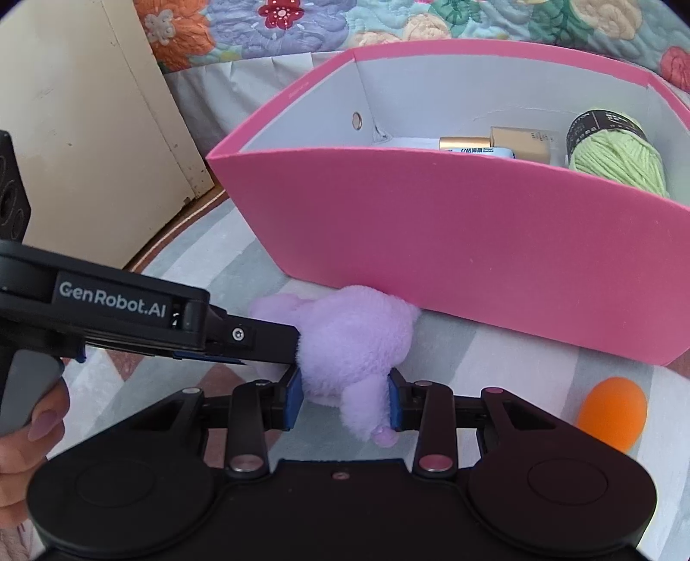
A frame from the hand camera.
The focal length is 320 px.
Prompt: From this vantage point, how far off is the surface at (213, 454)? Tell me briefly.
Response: Estimated at 6.5 inches.

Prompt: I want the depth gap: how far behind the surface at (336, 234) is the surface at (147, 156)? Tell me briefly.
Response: Just about 4.5 inches.

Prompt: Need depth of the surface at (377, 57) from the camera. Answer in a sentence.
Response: I'd say 9.6 inches.

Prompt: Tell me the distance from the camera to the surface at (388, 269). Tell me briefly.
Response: About 6.9 inches.

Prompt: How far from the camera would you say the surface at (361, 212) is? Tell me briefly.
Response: 5.8 inches or so.

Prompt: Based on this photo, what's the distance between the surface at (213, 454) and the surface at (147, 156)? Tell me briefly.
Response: Somewhere around 12.2 inches.

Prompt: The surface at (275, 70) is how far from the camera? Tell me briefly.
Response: Close to 11.4 inches.

